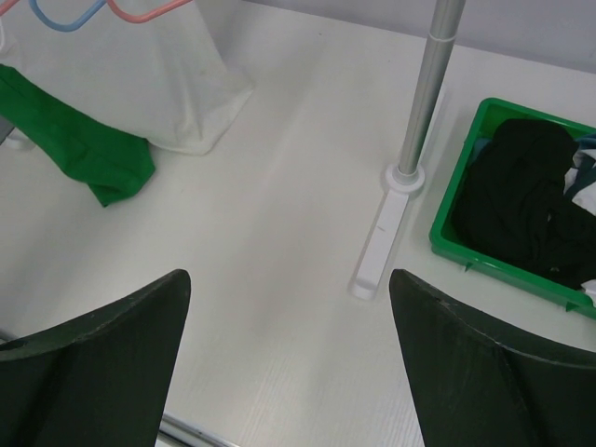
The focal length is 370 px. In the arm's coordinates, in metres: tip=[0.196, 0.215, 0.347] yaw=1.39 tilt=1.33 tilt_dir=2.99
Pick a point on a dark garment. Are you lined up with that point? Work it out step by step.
Dark garment: pixel (514, 216)
Where the gripper would land if lowered vertically: (314, 362)
Offset right in the picture ~ 0.235 m
Offset up in the picture ~ 0.147 m
Picture right, in the arm's axes = (cos(yaw), sin(yaw)) = (cos(1.39), sin(1.39)) = (0.180, 0.984)
Picture up, in the arm's axes = (-sin(yaw), cos(yaw)) = (-0.984, 0.180)
Move = offset right * picture right + offset up * picture up = 0.235 * (0.180, 0.984) + 0.147 * (-0.984, 0.180) = (-0.102, 0.258) m
New position = tip + move = (0.196, 0.215) + (-0.102, 0.258) = (0.094, 0.473) m
Length of the move = sqrt((-0.102)**2 + 0.258**2) = 0.277 m
Lined up (within 0.02 m)? 0.277 >= 0.02, so no
